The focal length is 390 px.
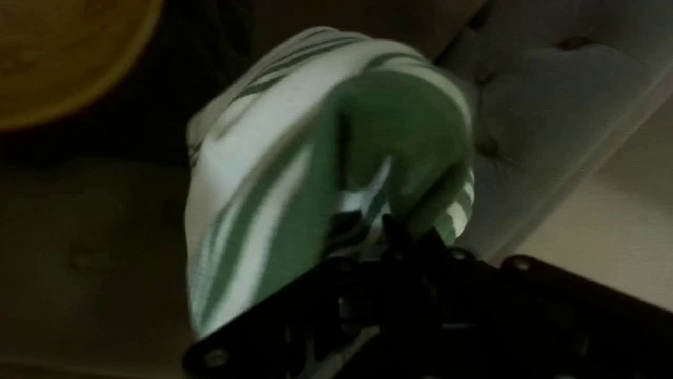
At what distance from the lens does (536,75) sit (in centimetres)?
51.6

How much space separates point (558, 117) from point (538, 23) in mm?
162

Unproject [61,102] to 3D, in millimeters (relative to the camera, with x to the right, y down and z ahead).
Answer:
(-218, -70, 303)

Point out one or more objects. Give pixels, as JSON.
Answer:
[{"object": "towel", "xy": [273, 184]}]

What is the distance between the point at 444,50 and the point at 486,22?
7.6cm

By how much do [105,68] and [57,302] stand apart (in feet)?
0.792

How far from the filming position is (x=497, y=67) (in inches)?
22.81

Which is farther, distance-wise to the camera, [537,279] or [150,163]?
[150,163]

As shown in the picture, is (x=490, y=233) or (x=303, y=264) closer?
(x=303, y=264)

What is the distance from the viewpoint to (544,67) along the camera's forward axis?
50.9cm

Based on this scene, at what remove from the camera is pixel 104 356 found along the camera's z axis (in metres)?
0.398

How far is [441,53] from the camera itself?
0.673 m

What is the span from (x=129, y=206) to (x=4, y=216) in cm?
11.9

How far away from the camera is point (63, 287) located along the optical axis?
39.9 cm

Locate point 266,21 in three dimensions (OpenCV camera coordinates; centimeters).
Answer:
(-9.9, -23.1, 52.5)

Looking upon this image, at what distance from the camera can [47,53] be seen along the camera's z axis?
36.9cm

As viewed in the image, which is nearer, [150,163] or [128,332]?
[128,332]

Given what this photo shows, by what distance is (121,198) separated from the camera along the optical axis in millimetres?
484
